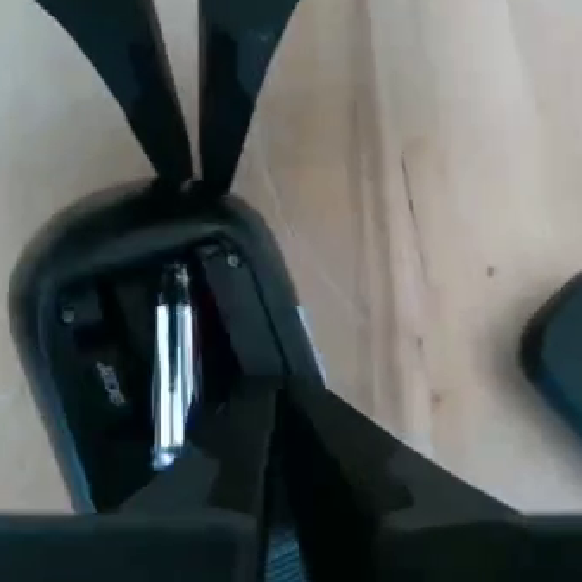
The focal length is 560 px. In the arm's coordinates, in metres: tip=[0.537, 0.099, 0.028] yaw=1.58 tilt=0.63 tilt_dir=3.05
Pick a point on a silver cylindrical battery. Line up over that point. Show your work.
Silver cylindrical battery: at (170, 363)
Going straight down, the gripper lands at: (257, 408)
Offset right in the picture ≈ -0.022 m
Offset up in the picture ≈ 0.007 m
Picture right, in the arm's axes = (cos(yaw), sin(yaw)) = (cos(1.58), sin(1.58)) = (-0.009, 1.000)
Picture up, in the arm's axes = (-sin(yaw), cos(yaw)) = (-1.000, -0.009)
Move = offset right × picture right + offset up × picture up = -0.022 × (-0.009, 1.000) + 0.007 × (-1.000, -0.009) = (-0.007, -0.022) m
New position = tip + move = (0.537, 0.099) + (-0.007, -0.022) = (0.530, 0.077) m
Distance to move = √((-0.007)² + (-0.022)²) = 0.023 m
Already lined up (within 0.02 m)? 0.023 ≥ 0.02, so no
